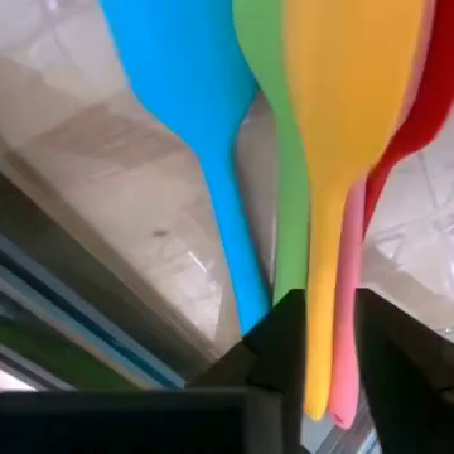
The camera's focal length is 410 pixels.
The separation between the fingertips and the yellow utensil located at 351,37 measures 64 mm.
